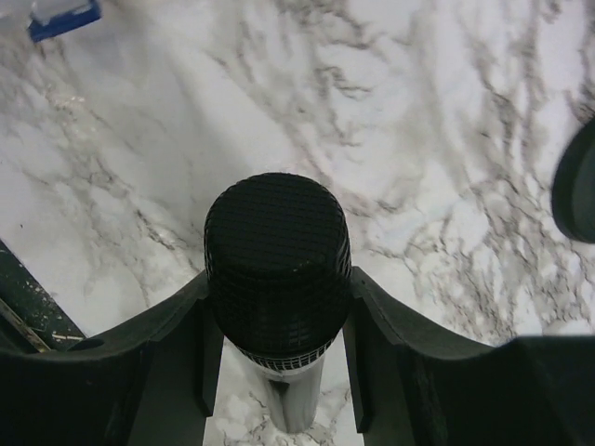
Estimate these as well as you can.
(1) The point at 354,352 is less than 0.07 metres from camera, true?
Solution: no
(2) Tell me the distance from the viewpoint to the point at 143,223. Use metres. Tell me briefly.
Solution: The point at 143,223 has a depth from the camera of 0.205 metres.
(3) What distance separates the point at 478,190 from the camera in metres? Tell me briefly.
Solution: The point at 478,190 has a depth from the camera of 0.259 metres.
